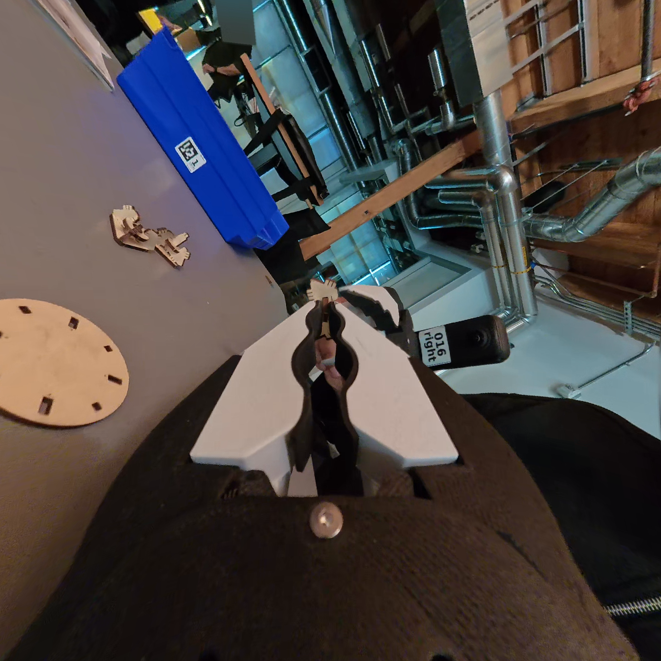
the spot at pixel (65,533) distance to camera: 80 mm.
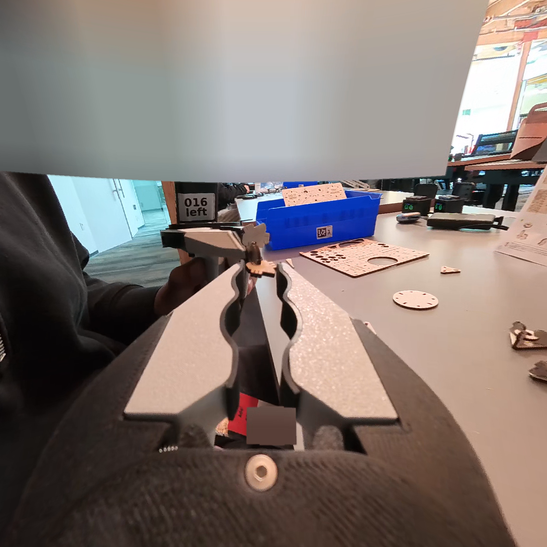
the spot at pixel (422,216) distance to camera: 829 mm.
